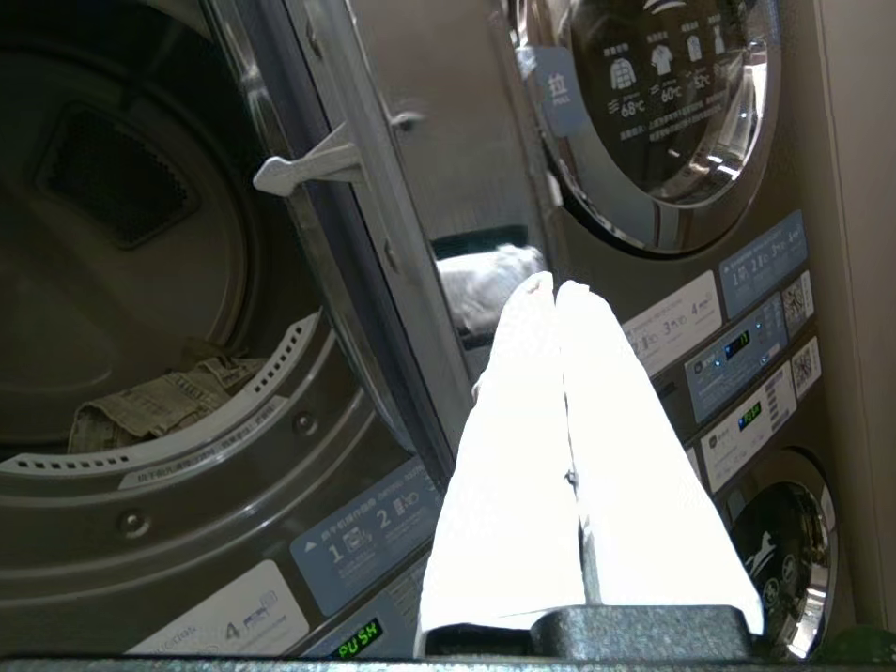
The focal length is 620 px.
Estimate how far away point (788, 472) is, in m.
1.158
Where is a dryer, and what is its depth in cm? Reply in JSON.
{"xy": [38, 240], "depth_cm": 48.2}
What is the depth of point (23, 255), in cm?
47.7
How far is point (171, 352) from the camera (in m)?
0.545
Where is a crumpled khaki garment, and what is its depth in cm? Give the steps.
Position in the image: (149, 410)
Endpoints: (157, 378), (176, 431)
Size in pixels = √((176 - 157)² + (431 - 378)²) = 56 px
Physical size ≈ 5.1 cm
Distance from the camera = focal length × physical size / size in pixels = 620 × 5.1 / 56 = 56.5 cm
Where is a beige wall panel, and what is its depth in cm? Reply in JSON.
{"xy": [891, 279], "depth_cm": 126.8}
